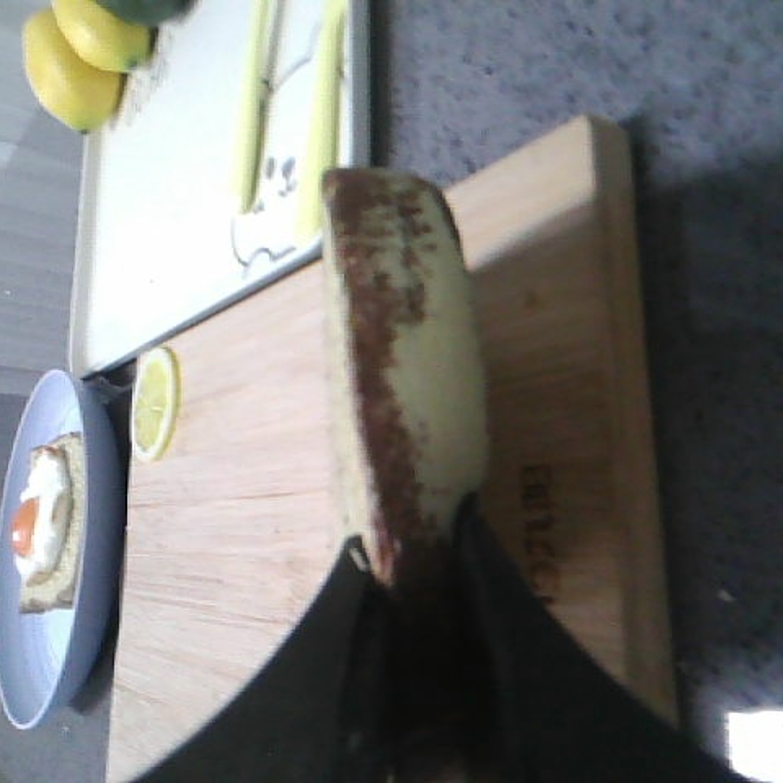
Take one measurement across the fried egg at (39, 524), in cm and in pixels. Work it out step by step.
Actual size ≈ 9.0 cm
Edges: (28, 582), (55, 447)
Size in the image = √((55 - 28)² + (582 - 447)²) = 138 px
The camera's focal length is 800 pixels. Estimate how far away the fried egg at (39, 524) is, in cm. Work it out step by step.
Distance = focal length · actual size / size in the image = 800 · 9.0 / 138 = 52.2 cm
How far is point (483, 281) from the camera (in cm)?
22.1
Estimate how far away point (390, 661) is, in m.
0.097
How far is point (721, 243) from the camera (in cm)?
18.4
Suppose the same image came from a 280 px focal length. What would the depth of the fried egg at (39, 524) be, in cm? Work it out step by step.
Distance = focal length · actual size / size in the image = 280 · 9.0 / 138 = 18.3 cm
